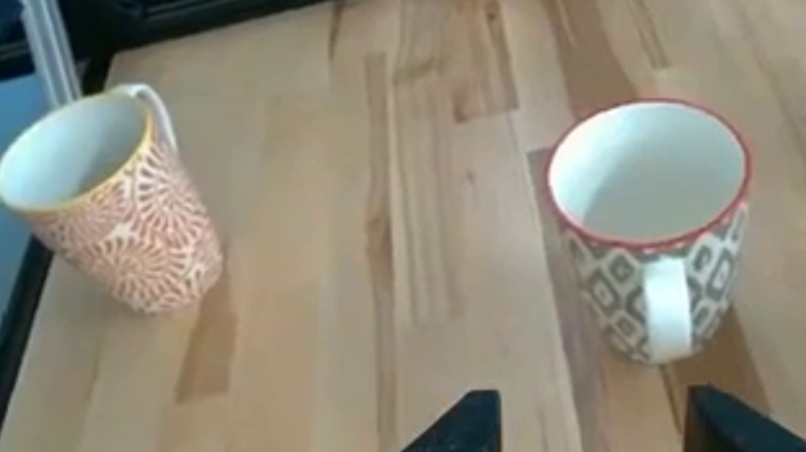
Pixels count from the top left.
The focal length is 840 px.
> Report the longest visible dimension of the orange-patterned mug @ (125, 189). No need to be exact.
roughly 12 cm
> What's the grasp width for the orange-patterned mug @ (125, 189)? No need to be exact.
roughly 8 cm
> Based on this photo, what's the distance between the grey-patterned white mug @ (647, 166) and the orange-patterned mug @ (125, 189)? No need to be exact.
roughly 26 cm
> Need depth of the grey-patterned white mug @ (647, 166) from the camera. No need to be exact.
roughly 38 cm
